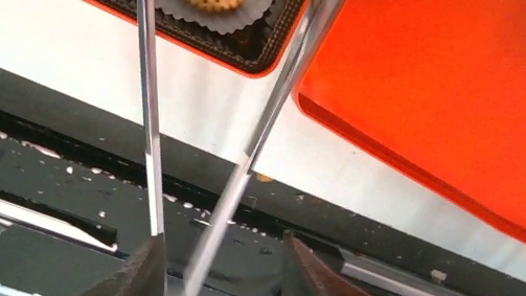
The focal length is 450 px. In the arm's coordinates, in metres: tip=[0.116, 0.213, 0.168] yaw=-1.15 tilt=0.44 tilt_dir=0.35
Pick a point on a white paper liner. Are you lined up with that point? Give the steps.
White paper liner: at (226, 21)
Where the gripper would land: (216, 114)
Gap right in the picture ≈ 0.006 m
Gap up in the picture ≈ 0.058 m
Picture right, in the arm's axes = (cos(yaw), sin(yaw)) = (cos(-1.15), sin(-1.15)) = (0.408, -0.913)
Picture up, in the arm's axes = (-sin(yaw), cos(yaw)) = (0.913, 0.408)
Move = gap right * picture right + gap up * picture up = 0.006 * (0.408, -0.913) + 0.058 * (0.913, 0.408) = (0.055, 0.018) m
New position = tip + move = (0.116, 0.213) + (0.055, 0.018) = (0.171, 0.231) m
Distance to move = sqrt(0.055^2 + 0.018^2) = 0.058 m
Lined up (within 0.02 m)? 0.058 >= 0.02, so no
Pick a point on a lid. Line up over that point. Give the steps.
Lid: at (500, 40)
Where the gripper would land: (216, 114)
Gap right in the picture ≈ 0.178 m
Gap up in the picture ≈ 0.046 m
Picture right, in the arm's axes = (cos(yaw), sin(yaw)) = (cos(-1.15), sin(-1.15)) = (0.408, -0.913)
Picture up, in the arm's axes = (-sin(yaw), cos(yaw)) = (0.913, 0.408)
Move = gap right * picture right + gap up * picture up = 0.178 * (0.408, -0.913) + 0.046 * (0.913, 0.408) = (0.115, -0.144) m
New position = tip + move = (0.116, 0.213) + (0.115, -0.144) = (0.231, 0.069) m
Distance to move = sqrt(0.115^2 + (-0.144)^2) = 0.184 m
Already lined up (within 0.02 m)? 0.184 >= 0.02, so no
